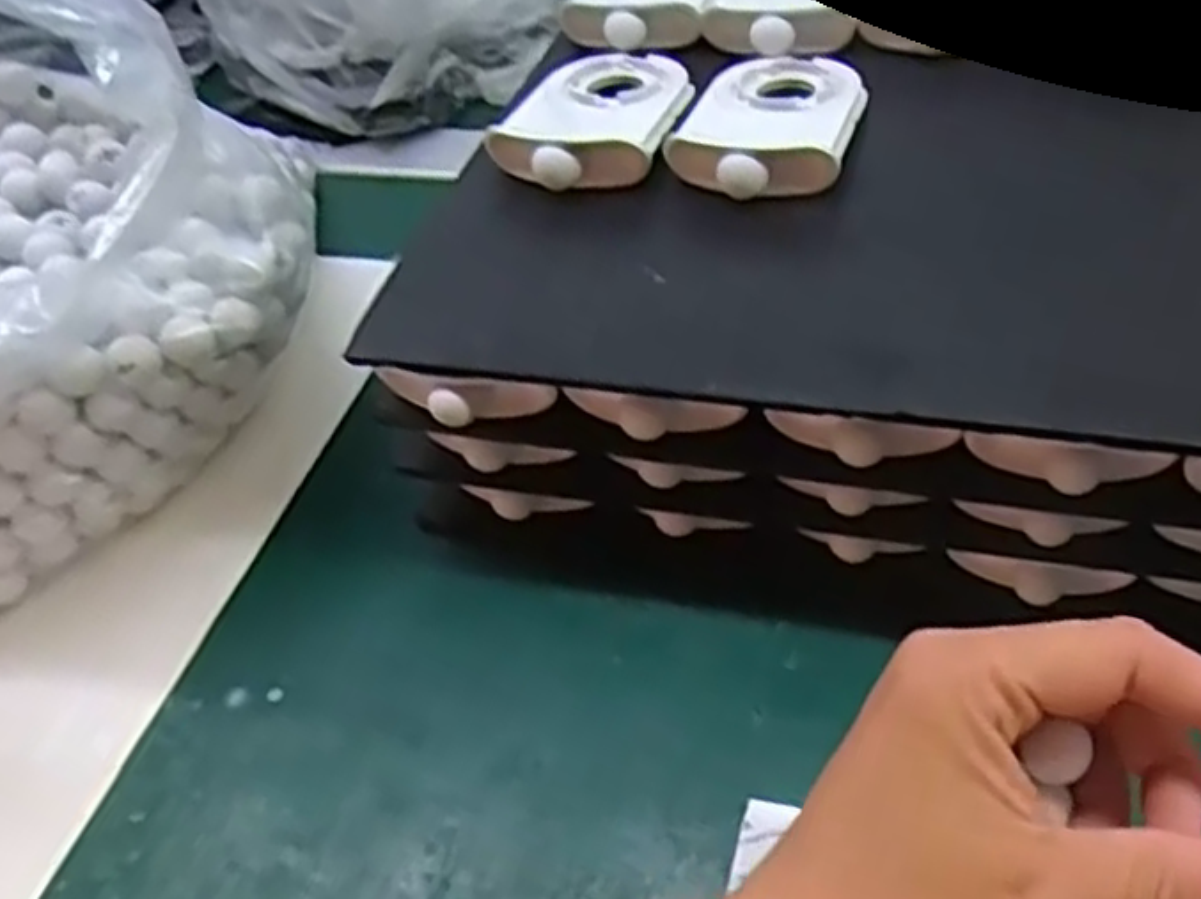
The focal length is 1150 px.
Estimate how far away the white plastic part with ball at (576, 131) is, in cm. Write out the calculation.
Edge pixels: (490, 128), (672, 126)
Actual span ≈ 6.6 cm
Span in the image = √((672 − 490)² + (128 − 126)²) = 182 px
Depth = focal length × actual span ÷ span in the image = 1150 × 6.6 ÷ 182 = 41.7 cm
